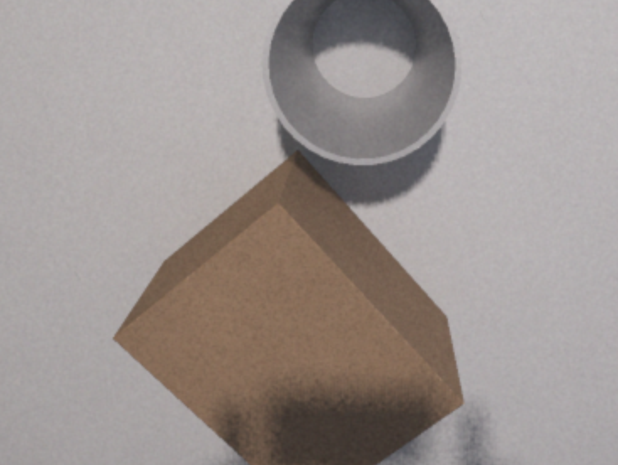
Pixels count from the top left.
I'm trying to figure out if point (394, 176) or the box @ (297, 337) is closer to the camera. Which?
the box @ (297, 337)
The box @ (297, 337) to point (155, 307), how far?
70 mm
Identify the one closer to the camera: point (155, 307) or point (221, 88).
point (155, 307)
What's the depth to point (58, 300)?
491 mm
